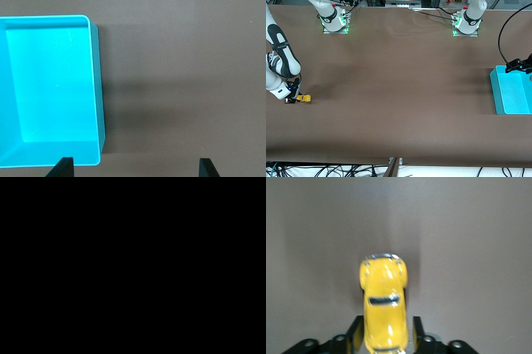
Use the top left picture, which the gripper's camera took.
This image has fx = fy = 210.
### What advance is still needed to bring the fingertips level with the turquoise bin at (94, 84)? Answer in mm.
Approximately 280 mm

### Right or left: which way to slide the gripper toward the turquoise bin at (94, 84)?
Left

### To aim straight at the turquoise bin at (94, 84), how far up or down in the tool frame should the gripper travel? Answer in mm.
Up: 31 mm

